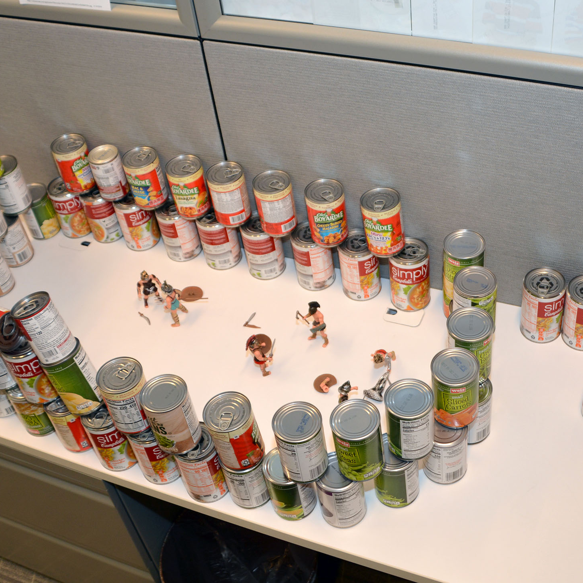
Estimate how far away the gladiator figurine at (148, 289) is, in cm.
178.3
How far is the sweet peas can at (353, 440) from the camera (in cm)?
129.2
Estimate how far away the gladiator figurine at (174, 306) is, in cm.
174.8
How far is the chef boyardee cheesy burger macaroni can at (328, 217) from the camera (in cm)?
164.5
